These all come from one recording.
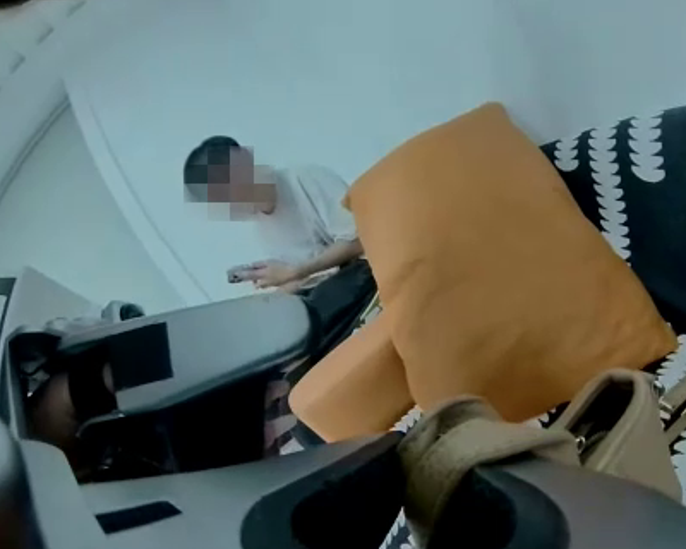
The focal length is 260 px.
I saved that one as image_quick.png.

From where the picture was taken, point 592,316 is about 8.9 in away.
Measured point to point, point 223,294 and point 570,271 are 55.9 in apart.
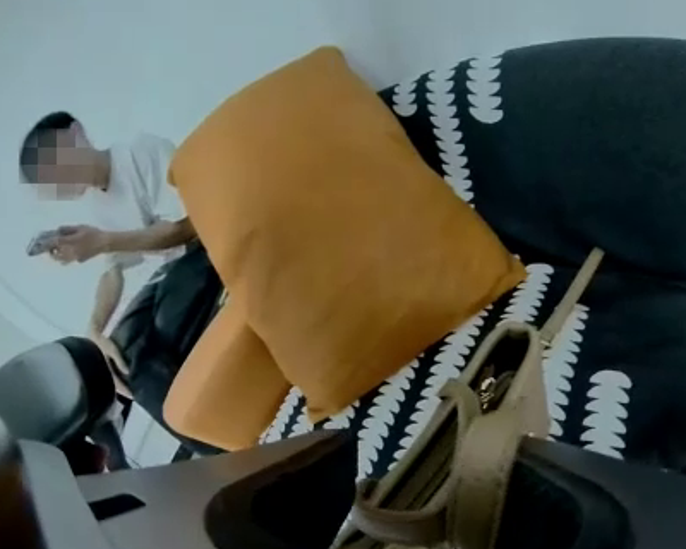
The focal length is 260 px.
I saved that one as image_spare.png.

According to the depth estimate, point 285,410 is 19.3 in from the camera.
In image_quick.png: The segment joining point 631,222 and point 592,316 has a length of 6.5 in.
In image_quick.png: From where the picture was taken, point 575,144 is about 11.6 in away.
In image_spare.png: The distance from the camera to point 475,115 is 12.2 in.
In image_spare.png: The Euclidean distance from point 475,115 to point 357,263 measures 10.6 in.
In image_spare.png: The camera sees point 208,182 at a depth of 14.9 in.
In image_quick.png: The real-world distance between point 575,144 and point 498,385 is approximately 16.0 in.
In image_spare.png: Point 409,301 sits 13.2 in from the camera.
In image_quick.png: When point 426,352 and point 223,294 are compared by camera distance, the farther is point 223,294.
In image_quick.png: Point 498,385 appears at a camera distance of 11.0 in.
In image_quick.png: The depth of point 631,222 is 8.9 in.
